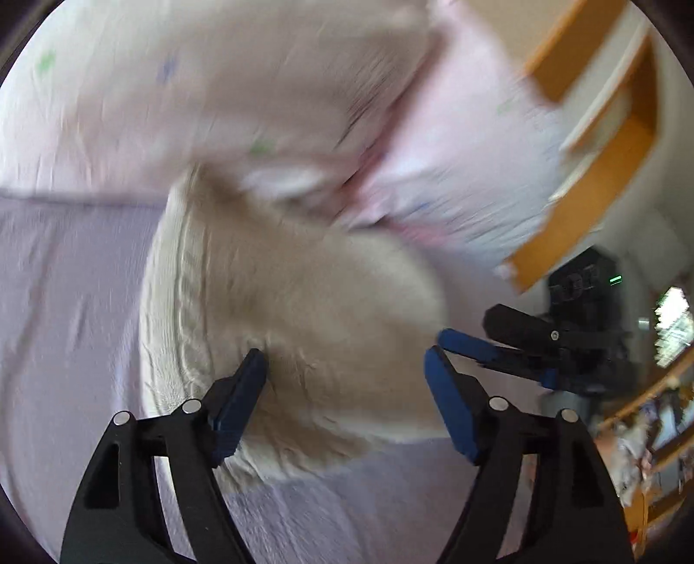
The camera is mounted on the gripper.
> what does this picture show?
a robot gripper's view of a soft beige cushion-like item on a purplish sheet, with pale pillows behind it.
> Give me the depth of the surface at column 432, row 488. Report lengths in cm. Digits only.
16.6
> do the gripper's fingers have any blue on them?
yes, they have blue pads
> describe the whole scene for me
a black gripper with blue pads is reaching toward a beige, cushion-like fabric item lying on a greyish purple sheet. behind it are whitish and pale pink pillows with a few faint coloured spots. on the right there's a blurry black and blue device and some orange-brown wooden framing.
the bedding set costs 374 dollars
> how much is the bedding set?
it costs 374 dollars.
